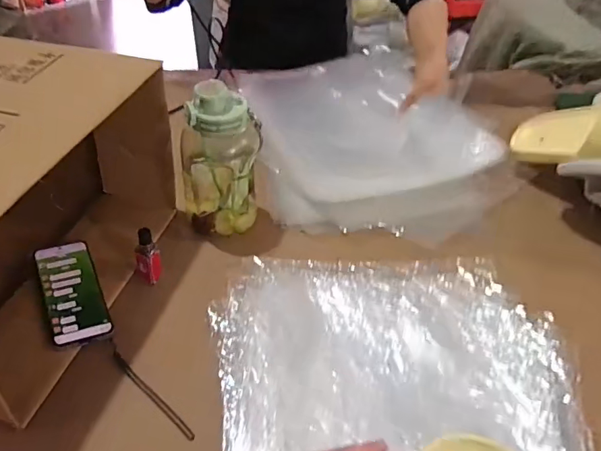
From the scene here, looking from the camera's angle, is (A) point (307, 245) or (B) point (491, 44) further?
(B) point (491, 44)

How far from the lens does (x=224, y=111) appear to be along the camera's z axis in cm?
61.8

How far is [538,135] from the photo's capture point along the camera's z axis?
0.847 m

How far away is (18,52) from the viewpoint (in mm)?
587

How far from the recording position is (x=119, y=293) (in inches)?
24.36

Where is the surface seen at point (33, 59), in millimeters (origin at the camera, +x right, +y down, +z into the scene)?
(-343, -215, 587)

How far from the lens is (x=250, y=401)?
0.517 metres

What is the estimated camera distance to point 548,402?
556 millimetres

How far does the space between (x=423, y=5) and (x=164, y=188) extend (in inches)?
25.67

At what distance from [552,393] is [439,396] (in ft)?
0.362

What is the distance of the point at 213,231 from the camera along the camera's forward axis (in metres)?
0.717

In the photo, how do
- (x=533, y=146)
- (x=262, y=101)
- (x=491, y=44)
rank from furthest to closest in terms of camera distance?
(x=491, y=44) → (x=262, y=101) → (x=533, y=146)

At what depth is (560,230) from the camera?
2.616ft

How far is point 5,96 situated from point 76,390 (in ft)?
1.155

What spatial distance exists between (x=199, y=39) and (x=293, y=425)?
1.317 meters

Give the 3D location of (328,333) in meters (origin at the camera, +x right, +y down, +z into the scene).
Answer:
(0.028, 0.127, 0.594)

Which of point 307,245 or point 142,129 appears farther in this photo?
point 307,245

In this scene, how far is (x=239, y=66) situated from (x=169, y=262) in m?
0.705

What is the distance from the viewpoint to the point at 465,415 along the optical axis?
0.535m

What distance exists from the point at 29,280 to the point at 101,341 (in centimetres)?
13.5

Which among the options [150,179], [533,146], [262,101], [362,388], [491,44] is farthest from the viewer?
[491,44]

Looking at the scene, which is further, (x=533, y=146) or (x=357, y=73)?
(x=357, y=73)

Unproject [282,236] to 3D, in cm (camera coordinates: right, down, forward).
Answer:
(-3.2, 1.7, 73.1)
